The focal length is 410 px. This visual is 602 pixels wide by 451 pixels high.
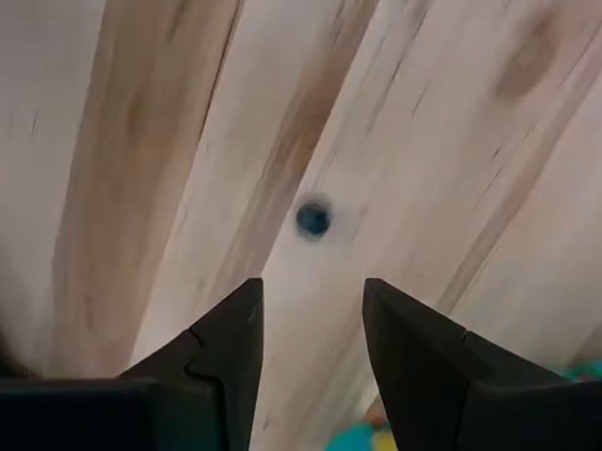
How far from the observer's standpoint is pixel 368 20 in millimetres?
149

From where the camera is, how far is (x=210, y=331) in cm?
7.3

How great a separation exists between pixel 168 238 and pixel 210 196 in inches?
1.05

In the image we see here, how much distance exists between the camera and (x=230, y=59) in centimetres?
14.8

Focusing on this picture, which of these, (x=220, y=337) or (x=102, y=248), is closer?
(x=220, y=337)

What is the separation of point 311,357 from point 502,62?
15.8 cm

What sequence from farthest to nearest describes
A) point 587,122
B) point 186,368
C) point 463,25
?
point 587,122
point 463,25
point 186,368

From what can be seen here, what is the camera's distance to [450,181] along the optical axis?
7.03 inches

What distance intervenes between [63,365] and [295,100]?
0.167 metres

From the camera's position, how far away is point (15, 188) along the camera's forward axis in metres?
0.156

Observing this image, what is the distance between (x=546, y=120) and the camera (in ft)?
0.567

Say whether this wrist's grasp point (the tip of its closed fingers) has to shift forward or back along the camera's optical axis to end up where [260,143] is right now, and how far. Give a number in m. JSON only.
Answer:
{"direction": "forward", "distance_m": 0.052}

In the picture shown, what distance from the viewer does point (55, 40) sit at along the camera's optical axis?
0.451 ft

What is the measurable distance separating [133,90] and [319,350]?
14.7 centimetres

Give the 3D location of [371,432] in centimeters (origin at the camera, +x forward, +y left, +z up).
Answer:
(23.3, -4.0, -11.9)

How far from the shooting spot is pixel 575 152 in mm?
180

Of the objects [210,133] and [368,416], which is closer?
[210,133]

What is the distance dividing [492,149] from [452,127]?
22mm

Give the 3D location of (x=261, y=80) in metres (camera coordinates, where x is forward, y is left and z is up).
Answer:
(0.152, 0.015, 0.054)

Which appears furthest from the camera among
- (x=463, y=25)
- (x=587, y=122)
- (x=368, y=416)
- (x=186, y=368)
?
(x=368, y=416)

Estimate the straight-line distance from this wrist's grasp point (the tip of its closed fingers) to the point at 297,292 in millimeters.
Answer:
83

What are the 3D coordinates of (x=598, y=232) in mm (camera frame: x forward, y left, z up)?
(199, -142, -3)

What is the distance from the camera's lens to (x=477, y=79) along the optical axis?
0.532 ft

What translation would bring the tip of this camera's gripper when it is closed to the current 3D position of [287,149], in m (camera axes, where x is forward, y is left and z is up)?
(0.054, 0.011, 0.050)

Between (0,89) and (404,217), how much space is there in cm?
16.6

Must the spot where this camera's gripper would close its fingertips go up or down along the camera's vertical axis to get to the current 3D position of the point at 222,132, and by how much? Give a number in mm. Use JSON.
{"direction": "up", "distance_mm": 56}
